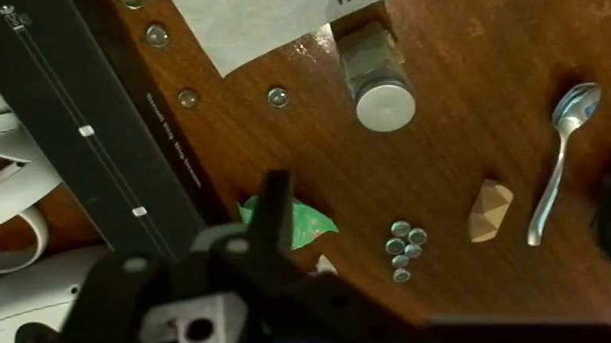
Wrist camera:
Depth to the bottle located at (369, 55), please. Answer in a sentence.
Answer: The bottle located at (369, 55) is at a depth of 41.9 cm.
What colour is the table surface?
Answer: The table surface is brown.
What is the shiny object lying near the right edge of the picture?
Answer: A metal spoon
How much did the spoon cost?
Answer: I can't tell from the photo how much the spoon cost.
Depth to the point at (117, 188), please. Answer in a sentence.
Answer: Measured from the camera, the point at (117, 188) is 47.5 cm away.
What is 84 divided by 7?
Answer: 84 divided by 7 is 12.
